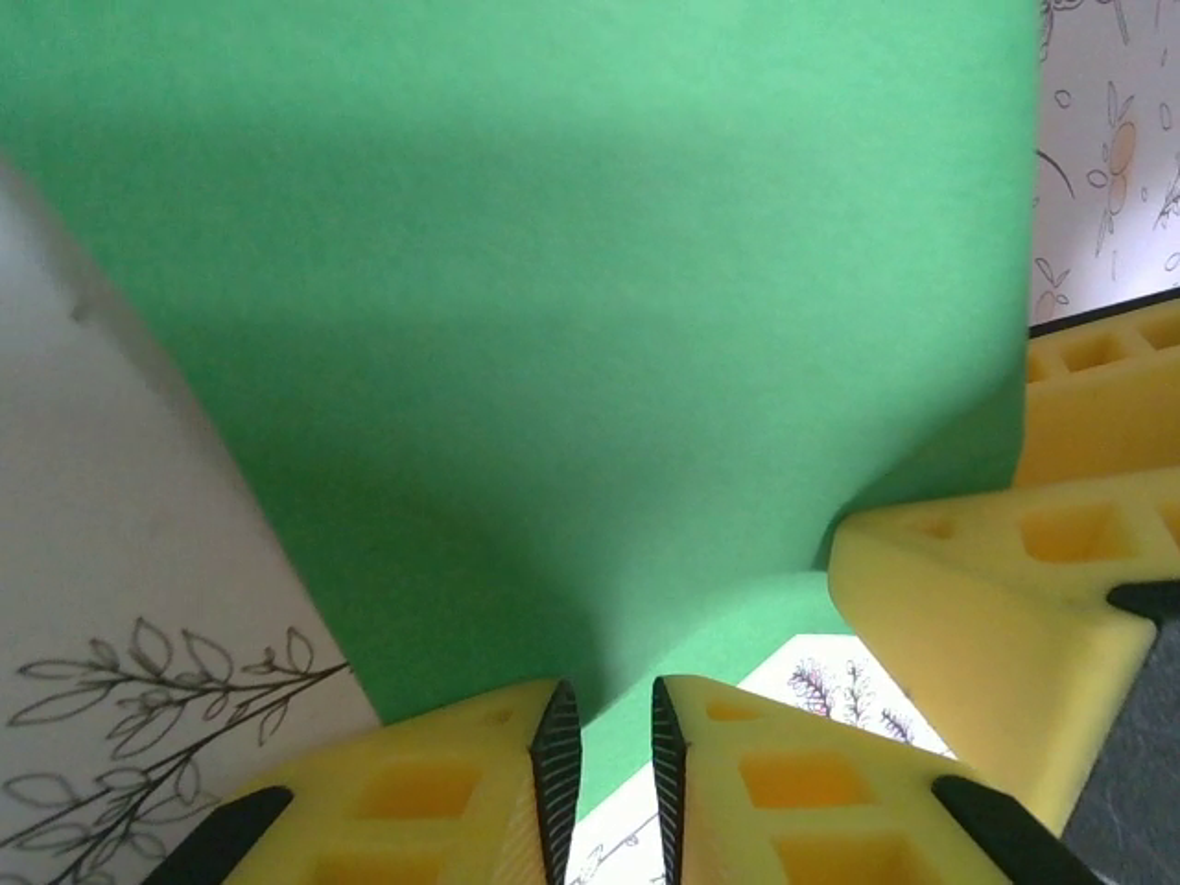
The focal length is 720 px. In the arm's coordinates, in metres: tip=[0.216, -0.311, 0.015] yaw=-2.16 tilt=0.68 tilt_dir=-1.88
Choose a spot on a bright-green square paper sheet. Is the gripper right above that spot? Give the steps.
Bright-green square paper sheet: pixel (555, 305)
Where the gripper would land: (596, 696)
Error right in the picture ≈ -0.006 m
Error up in the picture ≈ 0.052 m
Picture right, in the arm's axes = (cos(yaw), sin(yaw)) = (cos(-2.16), sin(-2.16)) = (-0.556, -0.831)
Picture up, in the arm's axes = (-sin(yaw), cos(yaw)) = (0.831, -0.556)
Move = error right × picture right + error up × picture up = -0.006 × (-0.556, -0.831) + 0.052 × (0.831, -0.556) = (0.047, -0.024) m
Target = tip + move = (0.216, -0.311) + (0.047, -0.024) = (0.263, -0.335) m
Distance to move = √(0.047² + (-0.024)²) = 0.053 m
Lined up (within 0.02 m)? 0.053 ≥ 0.02, so no
